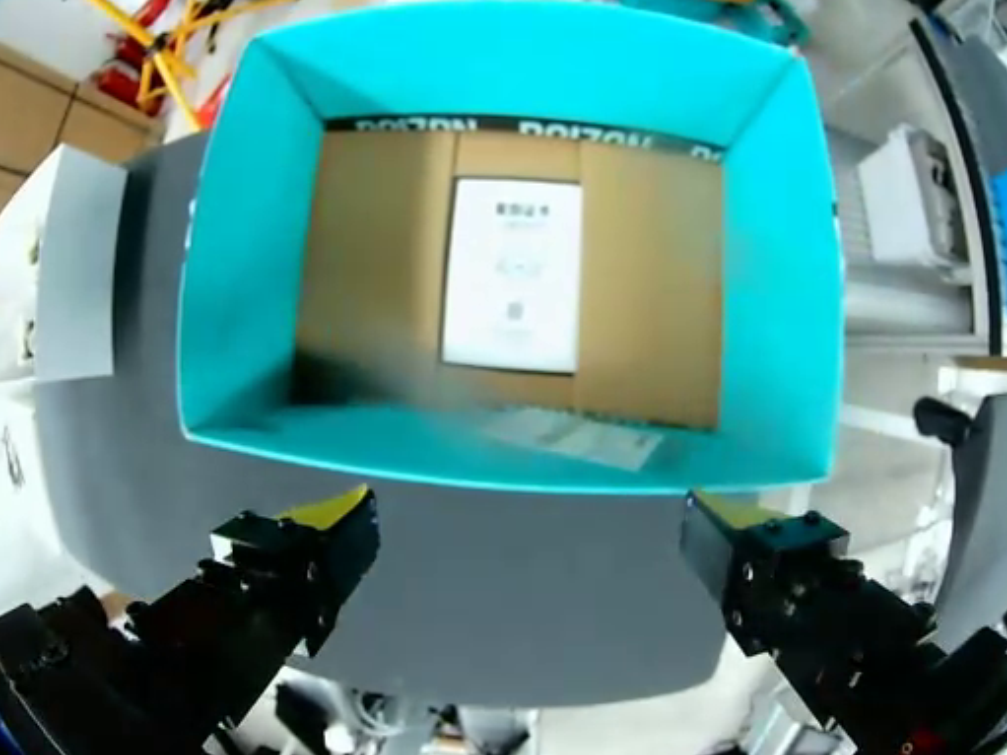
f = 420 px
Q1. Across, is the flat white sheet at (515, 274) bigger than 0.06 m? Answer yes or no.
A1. yes

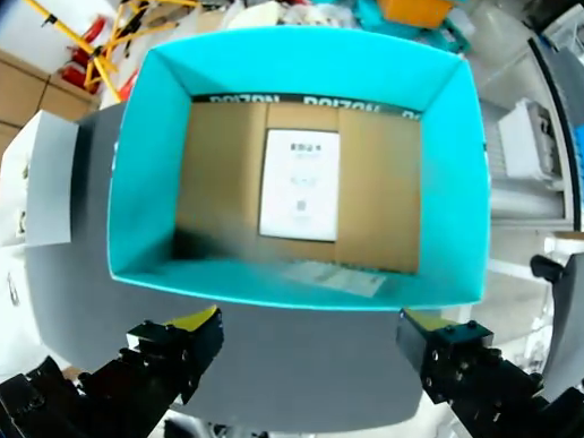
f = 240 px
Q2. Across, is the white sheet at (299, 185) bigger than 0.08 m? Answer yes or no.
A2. yes

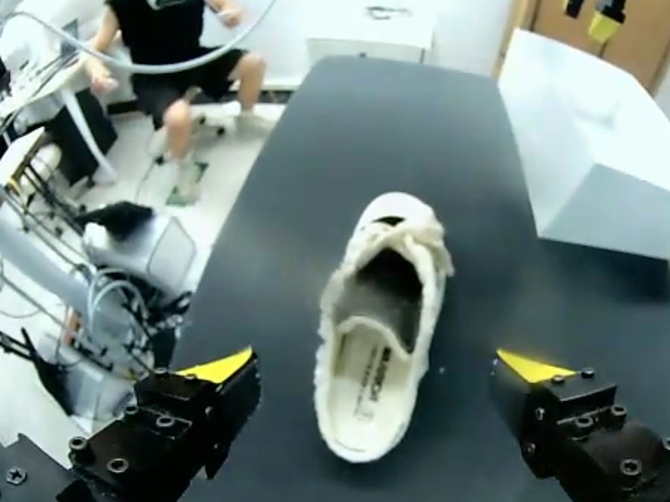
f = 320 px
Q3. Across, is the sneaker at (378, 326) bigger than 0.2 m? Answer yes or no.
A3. no

